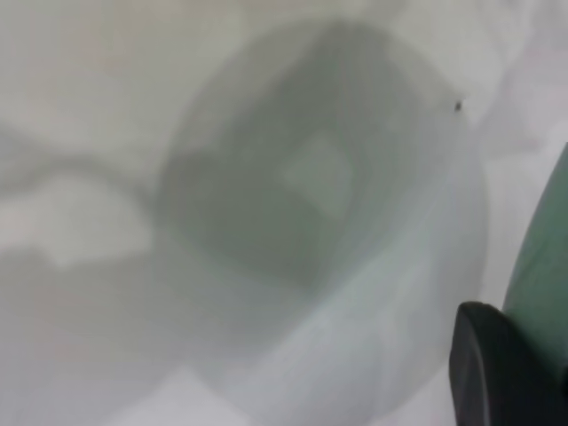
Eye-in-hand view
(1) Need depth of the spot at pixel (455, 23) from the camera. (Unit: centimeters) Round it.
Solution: 30
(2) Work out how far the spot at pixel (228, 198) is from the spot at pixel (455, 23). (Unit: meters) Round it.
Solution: 0.17
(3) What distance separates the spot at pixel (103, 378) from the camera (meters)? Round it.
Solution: 0.21
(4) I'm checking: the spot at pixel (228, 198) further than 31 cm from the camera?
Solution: nope
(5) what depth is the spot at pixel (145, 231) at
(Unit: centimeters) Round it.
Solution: 21
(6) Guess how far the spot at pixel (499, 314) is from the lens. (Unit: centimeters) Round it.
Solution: 12
